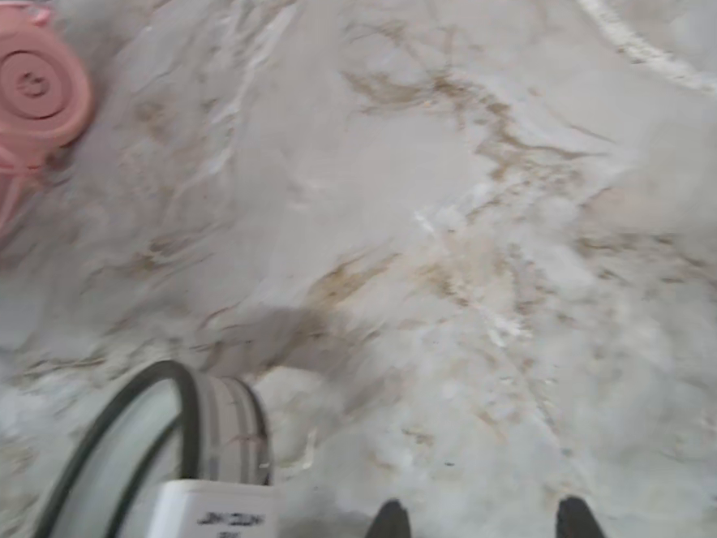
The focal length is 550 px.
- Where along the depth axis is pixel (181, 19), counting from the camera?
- 0.528 m.
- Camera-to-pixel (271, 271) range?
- 0.337 m.
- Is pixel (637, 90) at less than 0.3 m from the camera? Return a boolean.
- True
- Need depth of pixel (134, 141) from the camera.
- 0.487 m.
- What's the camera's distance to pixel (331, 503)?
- 0.260 m.
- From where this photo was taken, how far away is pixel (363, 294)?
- 0.291 m.
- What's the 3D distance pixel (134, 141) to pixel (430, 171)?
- 0.292 m.
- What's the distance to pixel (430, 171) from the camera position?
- 0.294 m.
